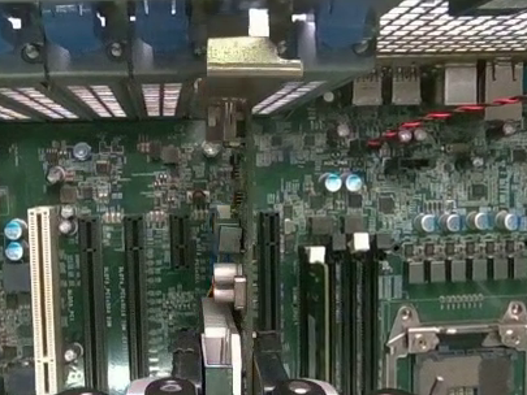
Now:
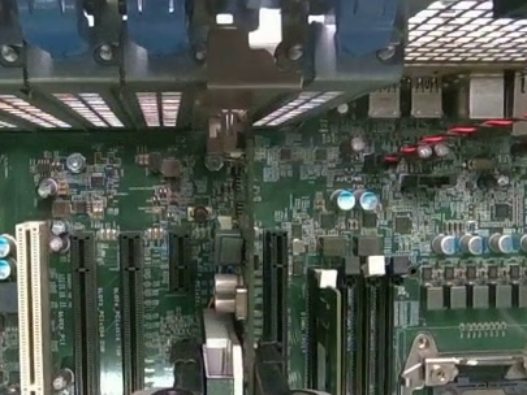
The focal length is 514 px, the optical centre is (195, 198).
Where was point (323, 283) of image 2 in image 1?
[312, 259]
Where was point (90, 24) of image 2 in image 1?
[102, 24]
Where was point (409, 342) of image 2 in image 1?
[393, 313]
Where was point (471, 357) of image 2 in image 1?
[451, 327]
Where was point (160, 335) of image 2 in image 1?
[163, 311]
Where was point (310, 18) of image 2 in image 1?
[293, 17]
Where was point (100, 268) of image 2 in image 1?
[106, 249]
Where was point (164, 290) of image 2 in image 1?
[166, 268]
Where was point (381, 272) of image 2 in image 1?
[366, 247]
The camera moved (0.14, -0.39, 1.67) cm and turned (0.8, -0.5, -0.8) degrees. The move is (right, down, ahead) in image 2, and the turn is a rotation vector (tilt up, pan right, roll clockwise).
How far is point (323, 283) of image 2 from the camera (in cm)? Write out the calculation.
Match in image 1: (312, 259)
Lens distortion: small
Without the rotation = (312, 259) rotated by (-0.8, 0.5, 0.8) degrees = (316, 268)
Parallax in y = 268 - 283 = -15 px
Pixels from centre = 268 - 198 = 70 px
Depth = (focal length * move down - pixels from centre * move ahead) / parallax = (514 * (-0.39) - 70 * 1.67) / (-15) = (-200.46 - 116.9) / (-15) = -317.36 / (-15) = 21.2 cm
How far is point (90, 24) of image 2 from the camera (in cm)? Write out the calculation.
Match in image 1: (102, 24)
Lens distortion: small
Without the rotation = (102, 24) rotated by (-0.8, 0.5, 0.8) degrees = (109, 31)
Parallax in x = 109 - 90 = 19 px
Pixels from centre = 109 - 195 = -86 px
Depth = (focal length * move right - pixels from centre * move ahead) / parallax = (514 * 0.14 - (-86) * 1.67) / 19 = (71.96 - (-143.62)) / 19 = 215.58 / 19 = 11.3 cm
